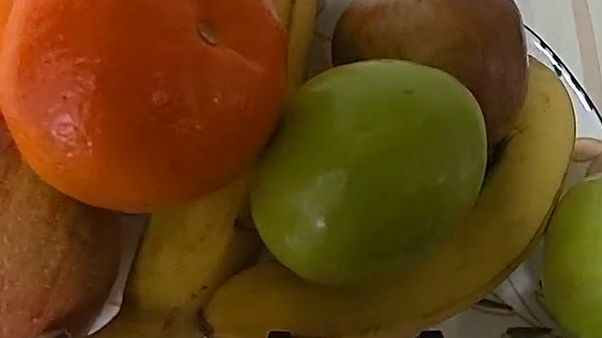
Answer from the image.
With y measured upward from the image's bottom edge, is the y of the green apple greater than the y of the pear?
Answer: No.
Would turning the camera to the left make the pear drift toward the edge of the frame?
Answer: Yes.
